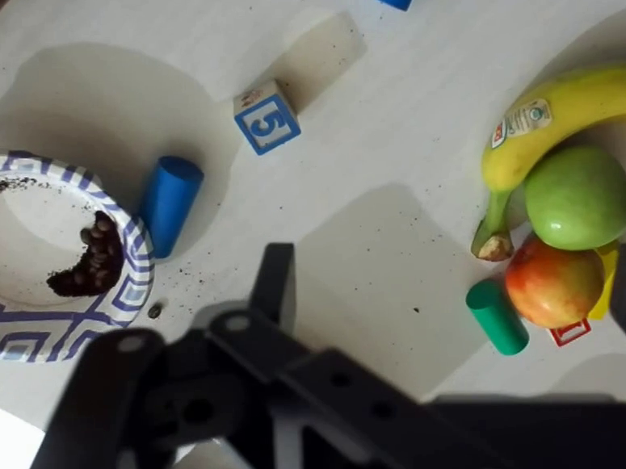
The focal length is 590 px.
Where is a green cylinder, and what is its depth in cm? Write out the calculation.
Position in the image: (497, 316)
Edge pixels: (479, 281), (515, 354)
Size in pixels = √((515 - 479)² + (354 - 281)²) = 81 px
Physical size ≈ 6.6 cm
Distance from the camera = focal length × physical size / size in pixels = 590 × 6.6 / 81 = 48.1 cm
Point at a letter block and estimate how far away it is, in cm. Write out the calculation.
Position in the image: (266, 119)
Edge pixels: (250, 90), (280, 145)
Size in pixels = √((280 - 250)² + (145 - 90)²) = 63 px
Physical size ≈ 3.8 cm
Distance from the camera = focal length × physical size / size in pixels = 590 × 3.8 / 63 = 35.6 cm
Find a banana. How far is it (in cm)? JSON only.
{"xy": [595, 104], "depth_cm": 37.3}
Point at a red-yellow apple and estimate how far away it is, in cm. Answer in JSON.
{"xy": [554, 283], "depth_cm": 40.1}
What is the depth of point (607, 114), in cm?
37.7
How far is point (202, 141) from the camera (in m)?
0.376
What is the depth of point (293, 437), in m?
0.096
